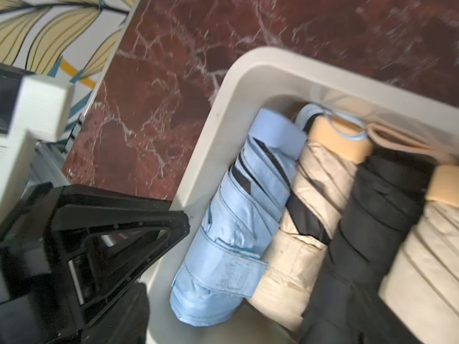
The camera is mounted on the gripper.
Jaw opening for the strap at x=228, y=269?
3.3 centimetres.
How far does the strap at x=228, y=269 extend at its longest?
6.0 centimetres.
